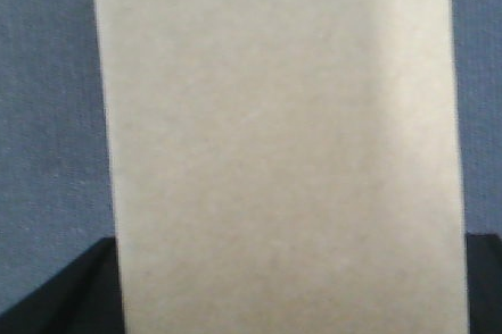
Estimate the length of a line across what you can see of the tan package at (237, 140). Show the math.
Actual size ≈ 4.9 cm
Endpoints: (110, 148), (456, 127)
Apparent size = √((456 - 110)² + (148 - 127)²) = 347 px
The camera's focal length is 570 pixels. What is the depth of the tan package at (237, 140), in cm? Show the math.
Depth = focal length × actual size / apparent size = 570 × 4.9 / 347 = 8.0 cm
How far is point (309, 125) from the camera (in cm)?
7.9
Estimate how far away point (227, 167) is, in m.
0.08
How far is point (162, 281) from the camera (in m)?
0.08
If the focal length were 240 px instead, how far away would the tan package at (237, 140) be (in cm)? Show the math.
Depth = focal length × actual size / apparent size = 240 × 4.9 / 347 = 3.4 cm
